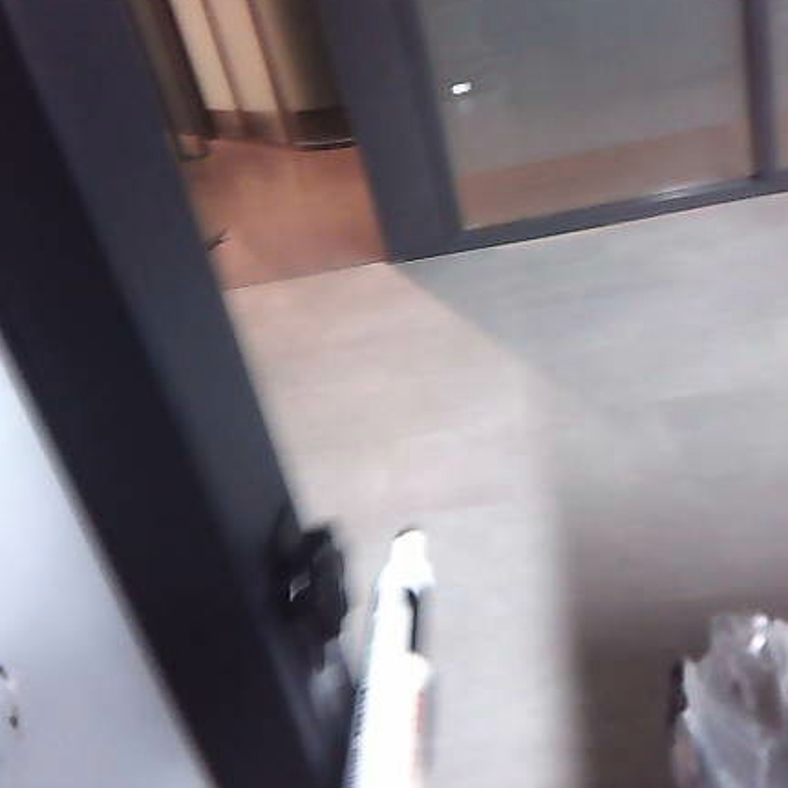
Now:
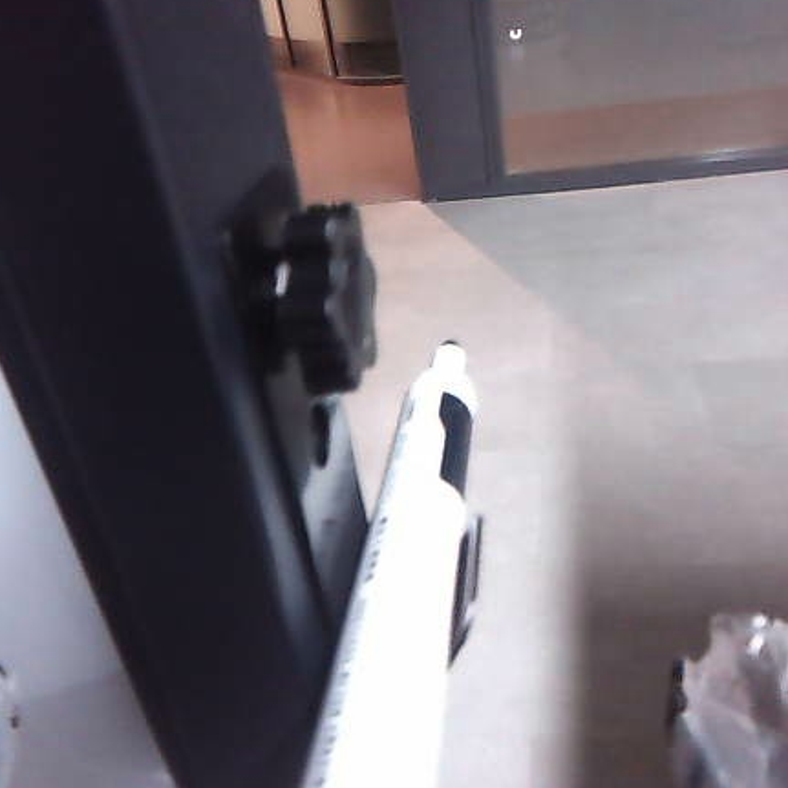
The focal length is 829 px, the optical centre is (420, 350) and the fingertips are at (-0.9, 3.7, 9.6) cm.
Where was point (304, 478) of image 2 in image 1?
[311, 681]
